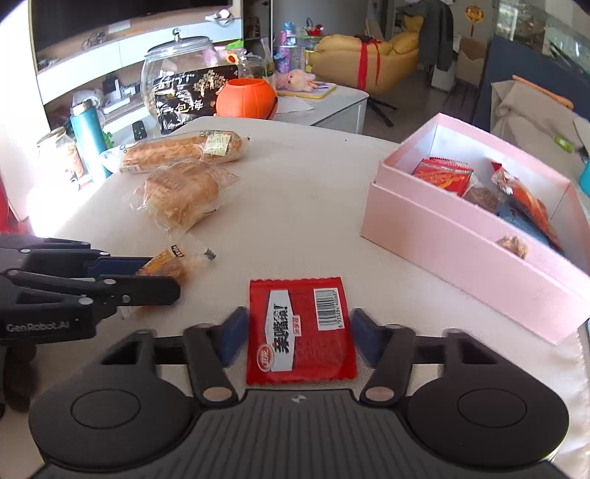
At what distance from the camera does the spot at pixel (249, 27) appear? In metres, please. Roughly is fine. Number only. 1.90
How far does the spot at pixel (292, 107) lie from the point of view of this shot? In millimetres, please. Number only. 772
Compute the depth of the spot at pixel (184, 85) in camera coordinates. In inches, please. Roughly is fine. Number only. 23
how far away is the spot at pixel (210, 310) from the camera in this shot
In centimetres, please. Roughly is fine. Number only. 17
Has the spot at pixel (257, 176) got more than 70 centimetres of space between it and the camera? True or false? False.
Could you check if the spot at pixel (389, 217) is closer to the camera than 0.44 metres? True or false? True.
